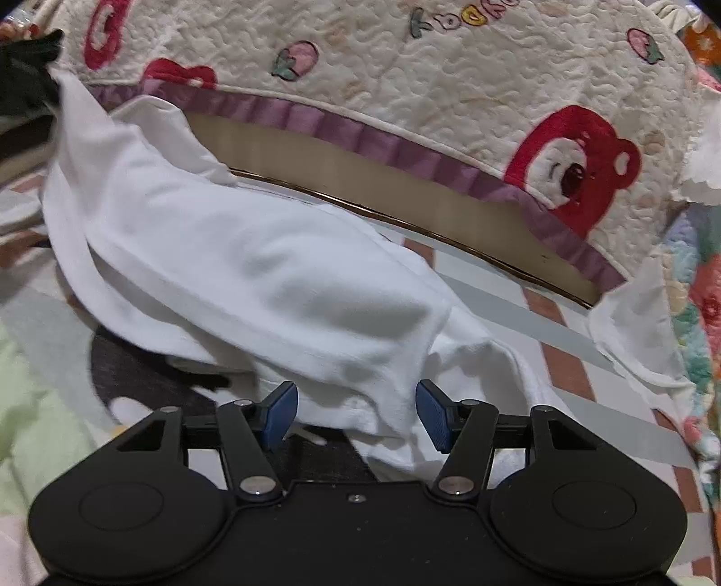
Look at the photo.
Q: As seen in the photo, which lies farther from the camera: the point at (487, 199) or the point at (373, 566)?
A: The point at (487, 199).
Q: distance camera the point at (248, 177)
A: 0.480 m.
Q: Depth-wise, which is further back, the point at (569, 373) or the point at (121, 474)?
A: The point at (569, 373).
